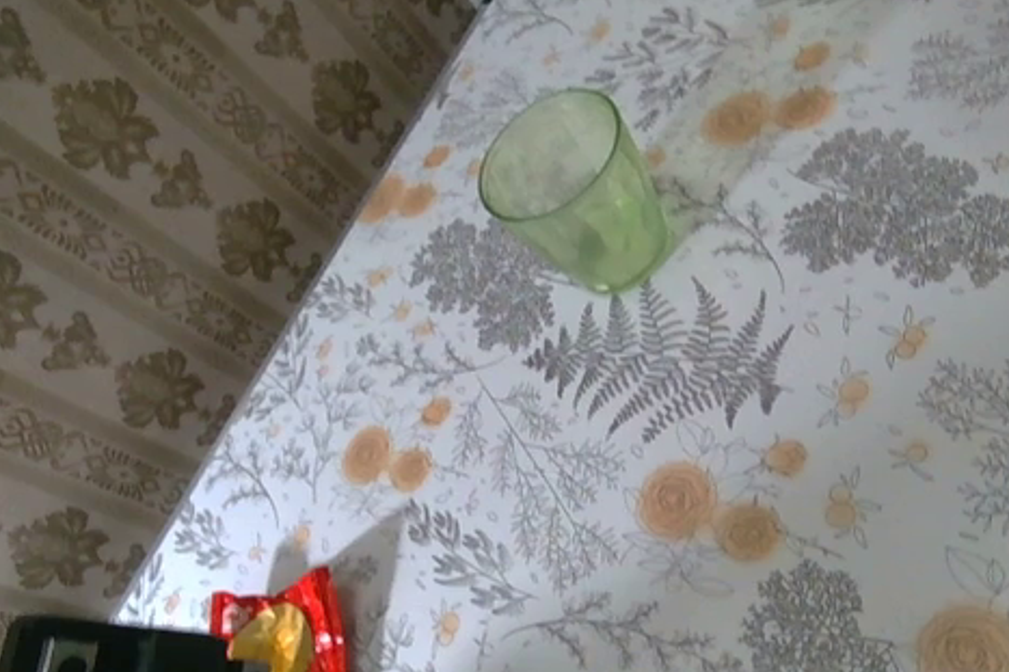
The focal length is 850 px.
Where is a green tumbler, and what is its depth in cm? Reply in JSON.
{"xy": [580, 139], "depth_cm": 44.6}
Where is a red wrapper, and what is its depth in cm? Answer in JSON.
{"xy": [292, 629], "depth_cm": 48.8}
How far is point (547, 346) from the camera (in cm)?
50.1
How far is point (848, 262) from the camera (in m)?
0.425
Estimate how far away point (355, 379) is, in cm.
57.6
